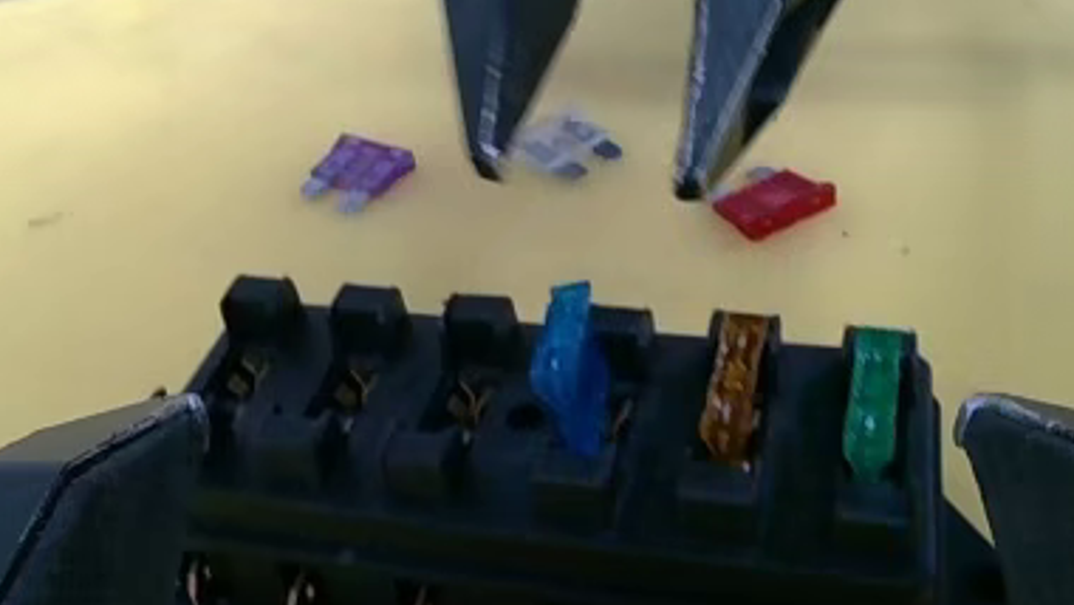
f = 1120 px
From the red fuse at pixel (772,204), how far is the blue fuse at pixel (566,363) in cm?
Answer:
9.3
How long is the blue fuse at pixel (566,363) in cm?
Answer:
2.1
